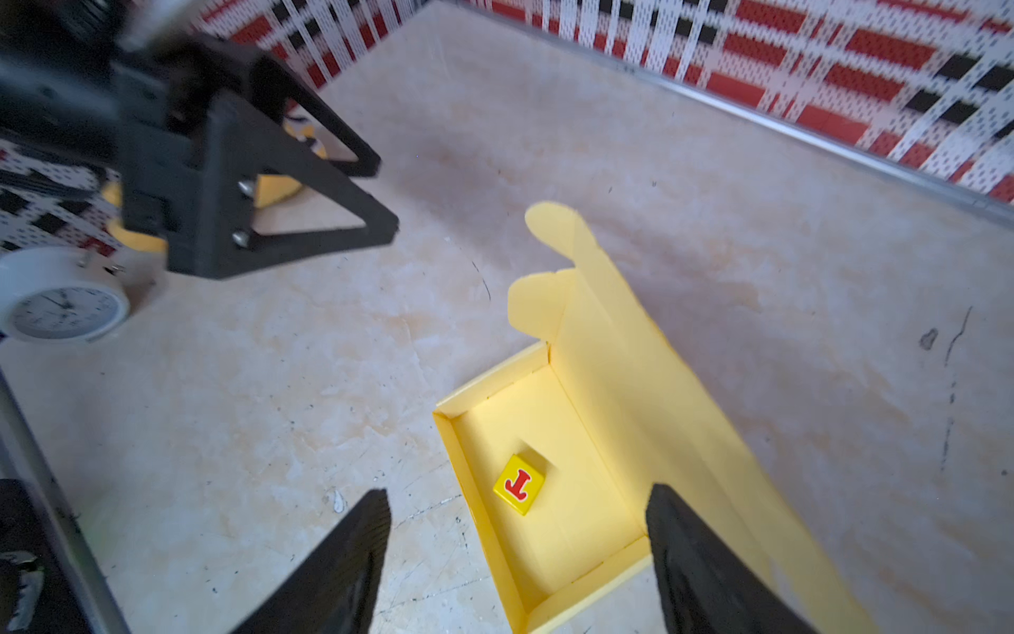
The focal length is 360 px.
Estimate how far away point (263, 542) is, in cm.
28.3
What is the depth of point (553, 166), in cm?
41.2
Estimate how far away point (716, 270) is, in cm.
34.1
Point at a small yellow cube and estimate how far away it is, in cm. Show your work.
Pixel: (519, 483)
Endpoints: (501, 473), (536, 495)
Size in the image = √((536 - 501)² + (495 - 473)²) = 41 px
True size ≈ 3.0 cm
Distance = focal length · true size / size in the image = 360 · 3.0 / 41 = 26.3 cm
